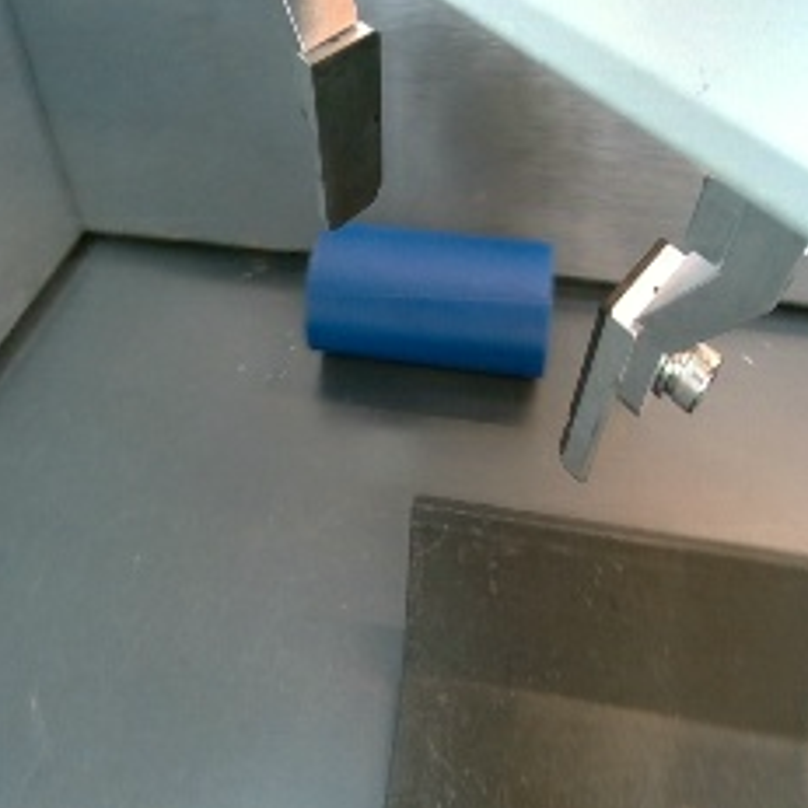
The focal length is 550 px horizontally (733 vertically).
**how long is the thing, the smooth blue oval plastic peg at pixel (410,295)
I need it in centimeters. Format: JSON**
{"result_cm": 9.7}

